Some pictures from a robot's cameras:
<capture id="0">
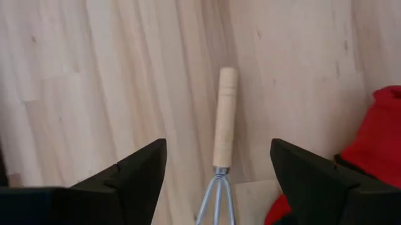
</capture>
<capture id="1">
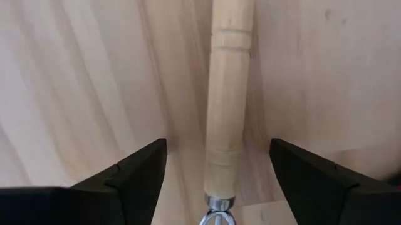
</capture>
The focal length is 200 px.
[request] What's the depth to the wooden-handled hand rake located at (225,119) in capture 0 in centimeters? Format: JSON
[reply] {"result_cm": 19.5}
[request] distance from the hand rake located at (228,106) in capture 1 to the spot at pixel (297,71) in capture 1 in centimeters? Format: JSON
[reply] {"result_cm": 4.0}
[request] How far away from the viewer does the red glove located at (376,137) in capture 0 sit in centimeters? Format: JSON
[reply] {"result_cm": 15.4}
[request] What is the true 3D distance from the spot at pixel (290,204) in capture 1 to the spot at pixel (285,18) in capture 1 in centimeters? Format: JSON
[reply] {"result_cm": 8.4}
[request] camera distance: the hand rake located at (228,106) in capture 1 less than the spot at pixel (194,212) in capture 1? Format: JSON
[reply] {"result": true}
